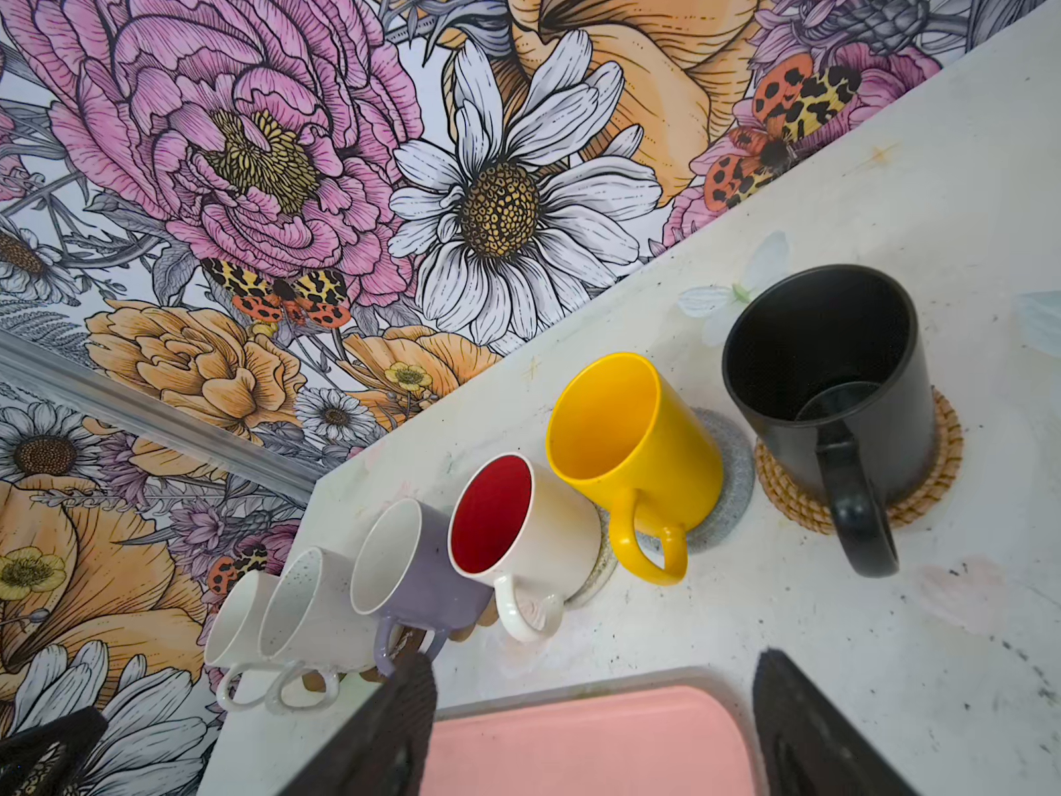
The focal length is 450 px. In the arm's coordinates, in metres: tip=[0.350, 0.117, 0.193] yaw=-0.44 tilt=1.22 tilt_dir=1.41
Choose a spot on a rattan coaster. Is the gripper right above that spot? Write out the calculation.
Rattan coaster: pixel (802, 509)
Spot straight below the gripper: (821, 736)
Offset right in the image ≈ 0.022 m (as if seen from straight overhead; perspective puts the point's pixel left of the landing spot)
Offset up in the image ≈ 0.104 m
Image right, in the arm's axes = (cos(yaw), sin(yaw)) = (cos(-0.44), sin(-0.44)) = (0.905, -0.426)
Image up, in the arm's axes = (-sin(yaw), cos(yaw)) = (0.426, 0.905)
Move = offset right × image right + offset up × image up = 0.022 × (0.905, -0.426) + 0.104 × (0.426, 0.905) = (0.064, 0.085) m
Target = tip + move = (0.350, 0.117) + (0.064, 0.085) = (0.414, 0.202) m
Distance to move = √(0.064² + 0.085²) = 0.106 m
Lined up (within 0.02 m)? 0.106 ≥ 0.02, so no
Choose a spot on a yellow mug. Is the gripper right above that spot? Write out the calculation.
Yellow mug: pixel (643, 443)
Spot straight below the gripper: (821, 736)
Offset right in the image ≈ -0.027 m
Offset up in the image ≈ 0.113 m
Image right, in the arm's axes = (cos(yaw), sin(yaw)) = (cos(-0.44), sin(-0.44)) = (0.905, -0.426)
Image up, in the arm's axes = (-sin(yaw), cos(yaw)) = (0.426, 0.905)
Move = offset right × image right + offset up × image up = -0.027 × (0.905, -0.426) + 0.113 × (0.426, 0.905) = (0.024, 0.114) m
Target = tip + move = (0.350, 0.117) + (0.024, 0.114) = (0.374, 0.231) m
Distance to move = √(0.024² + 0.114²) = 0.116 m
Lined up (within 0.02 m)? 0.116 ≥ 0.02, so no
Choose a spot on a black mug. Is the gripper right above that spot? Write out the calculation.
Black mug: pixel (825, 374)
Spot straight below the gripper: (821, 736)
Offset right in the image ≈ 0.060 m
Offset up in the image ≈ 0.162 m
Image right, in the arm's axes = (cos(yaw), sin(yaw)) = (cos(-0.44), sin(-0.44)) = (0.905, -0.426)
Image up, in the arm's axes = (-sin(yaw), cos(yaw)) = (0.426, 0.905)
Move = offset right × image right + offset up × image up = 0.060 × (0.905, -0.426) + 0.162 × (0.426, 0.905) = (0.123, 0.121) m
Target = tip + move = (0.350, 0.117) + (0.123, 0.121) = (0.473, 0.238) m
Distance to move = √(0.123² + 0.121²) = 0.173 m
Lined up (within 0.02 m)? 0.173 ≥ 0.02, so no
